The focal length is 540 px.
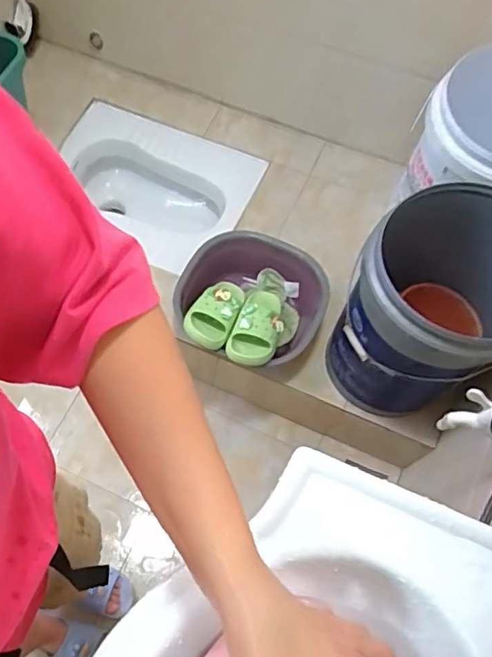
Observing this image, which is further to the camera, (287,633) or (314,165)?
(314,165)

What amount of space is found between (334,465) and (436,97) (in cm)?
95.0

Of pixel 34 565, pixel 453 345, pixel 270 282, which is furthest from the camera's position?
pixel 270 282

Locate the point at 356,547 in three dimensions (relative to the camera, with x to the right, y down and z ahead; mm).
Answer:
(85, 173, 414)

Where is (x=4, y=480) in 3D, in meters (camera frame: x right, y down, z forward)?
(-0.144, 0.090, 0.292)

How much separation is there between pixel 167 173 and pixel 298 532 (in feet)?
4.217

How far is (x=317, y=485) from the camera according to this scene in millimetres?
431

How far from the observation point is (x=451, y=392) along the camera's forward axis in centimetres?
107.7

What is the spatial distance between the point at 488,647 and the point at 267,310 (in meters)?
0.808

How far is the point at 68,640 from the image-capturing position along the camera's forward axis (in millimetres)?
969

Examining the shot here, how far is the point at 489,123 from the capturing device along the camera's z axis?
1.225m

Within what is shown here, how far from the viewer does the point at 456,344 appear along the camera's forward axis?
924 mm

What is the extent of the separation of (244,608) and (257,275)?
3.533 ft

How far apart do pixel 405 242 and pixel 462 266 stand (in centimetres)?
12.8

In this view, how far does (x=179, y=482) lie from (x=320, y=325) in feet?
3.415

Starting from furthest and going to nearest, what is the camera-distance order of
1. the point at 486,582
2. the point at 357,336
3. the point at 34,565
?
the point at 357,336
the point at 486,582
the point at 34,565

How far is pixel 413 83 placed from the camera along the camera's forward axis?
140.2 centimetres

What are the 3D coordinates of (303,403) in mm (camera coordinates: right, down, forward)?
(125, 184, 1267)

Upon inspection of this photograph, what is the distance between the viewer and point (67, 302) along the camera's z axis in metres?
0.271

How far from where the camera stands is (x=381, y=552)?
415mm

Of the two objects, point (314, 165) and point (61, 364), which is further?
point (314, 165)

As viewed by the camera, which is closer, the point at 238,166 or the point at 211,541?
the point at 211,541

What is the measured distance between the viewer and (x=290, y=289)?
51.36 inches
